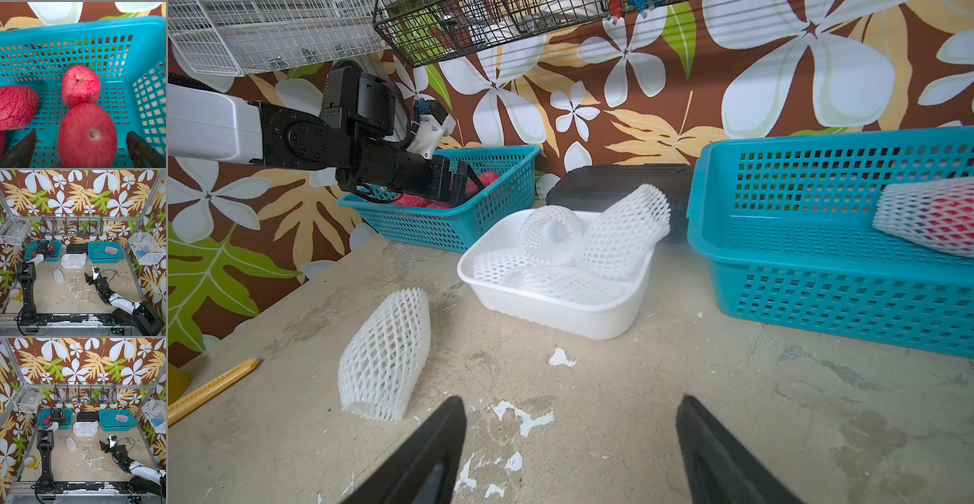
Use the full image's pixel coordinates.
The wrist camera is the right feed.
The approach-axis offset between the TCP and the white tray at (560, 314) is one hundred eighty-two millimetres.
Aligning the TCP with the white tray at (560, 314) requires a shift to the left.
